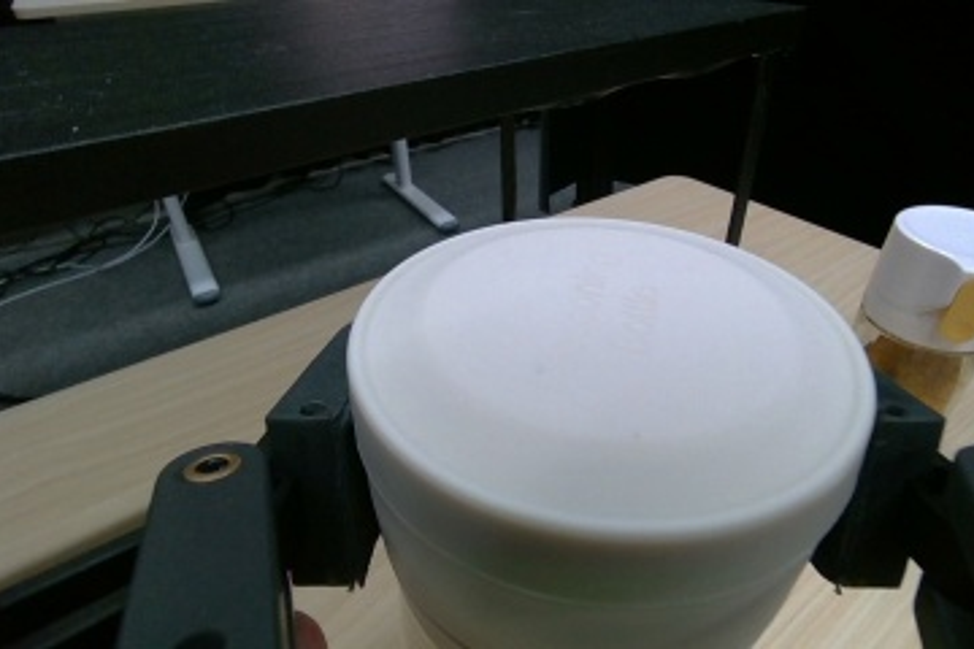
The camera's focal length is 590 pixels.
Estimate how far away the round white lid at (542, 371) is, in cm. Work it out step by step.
Real span ≈ 6.2 cm
Endpoints: (349, 362), (870, 388)
Apparent span = √((870 - 349)² + (388 - 362)²) = 522 px
Depth = focal length × real span / apparent span = 590 × 6.2 / 522 = 7.0 cm
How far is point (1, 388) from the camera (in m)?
1.30
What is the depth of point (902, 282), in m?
0.28
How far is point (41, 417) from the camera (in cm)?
36.7
